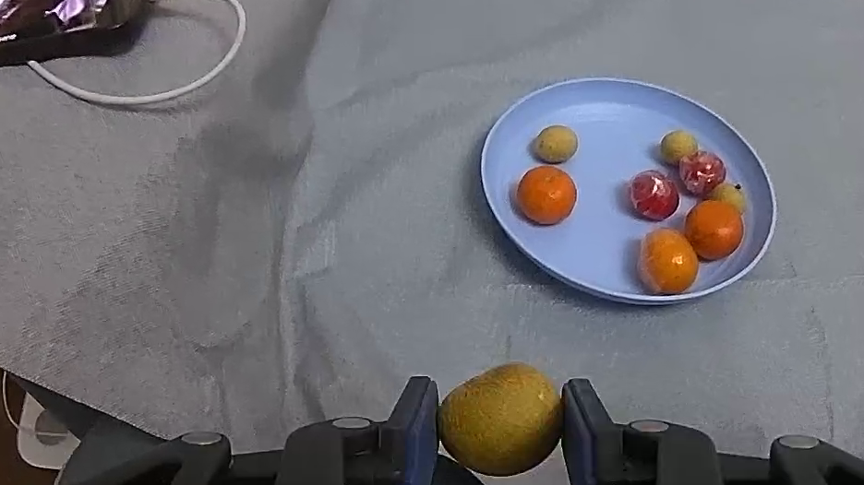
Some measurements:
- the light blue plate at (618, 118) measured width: 20 centimetres
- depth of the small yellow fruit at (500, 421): 14 centimetres
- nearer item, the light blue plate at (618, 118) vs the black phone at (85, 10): the black phone
